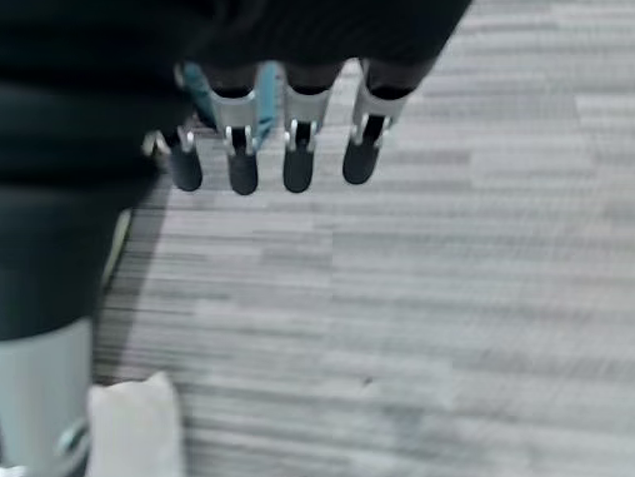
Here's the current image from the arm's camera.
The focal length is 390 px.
Input: Which of the two, the spot at <575, 33> or the spot at <241, 286>, is further from the camera?
1: the spot at <241, 286>
2: the spot at <575, 33>
Output: 2: the spot at <575, 33>
Input: What depth does the camera see the spot at <50, 283> at?
1: 54 millimetres
2: 77 millimetres
Output: 1: 54 millimetres
Input: Work out whether the spot at <523, 78> or the spot at <595, 252> is the more distant one.
1: the spot at <523, 78>
2: the spot at <595, 252>
Output: 1: the spot at <523, 78>
Input: For my depth test, please say which of the spot at <590, 392> and the spot at <460, 125> is the farther object.
1: the spot at <590, 392>
2: the spot at <460, 125>
Output: 2: the spot at <460, 125>
Input: For the log: distance between the spot at <590, 392> and the spot at <241, 286>?
1: 68 millimetres
2: 133 millimetres
3: 497 millimetres
4: 257 millimetres
Output: 3: 497 millimetres
